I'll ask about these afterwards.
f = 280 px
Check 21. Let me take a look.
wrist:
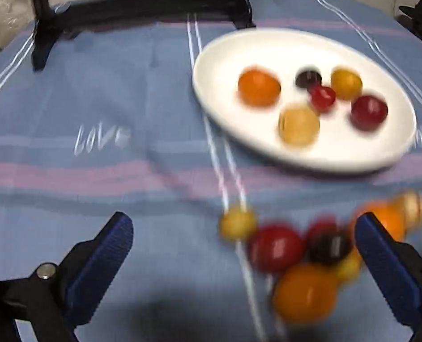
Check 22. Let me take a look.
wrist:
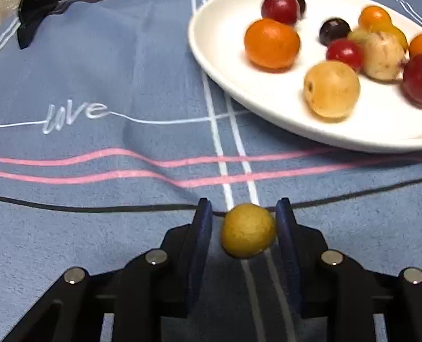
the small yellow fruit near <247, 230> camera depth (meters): 0.12
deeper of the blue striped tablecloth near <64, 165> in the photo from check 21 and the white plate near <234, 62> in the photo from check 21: white plate
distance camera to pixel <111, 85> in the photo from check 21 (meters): 0.30
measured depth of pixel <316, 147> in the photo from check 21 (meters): 0.25
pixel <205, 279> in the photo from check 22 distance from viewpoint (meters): 0.13
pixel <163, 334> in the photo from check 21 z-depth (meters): 0.15
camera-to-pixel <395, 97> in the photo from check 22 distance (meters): 0.18
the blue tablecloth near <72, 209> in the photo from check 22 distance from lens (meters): 0.15
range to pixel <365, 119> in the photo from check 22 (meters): 0.17
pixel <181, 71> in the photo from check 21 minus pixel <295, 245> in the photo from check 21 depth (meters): 0.16
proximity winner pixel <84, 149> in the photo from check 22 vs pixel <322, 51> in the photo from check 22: pixel <84, 149> in the photo from check 22
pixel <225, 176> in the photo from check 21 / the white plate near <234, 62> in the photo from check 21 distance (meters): 0.16
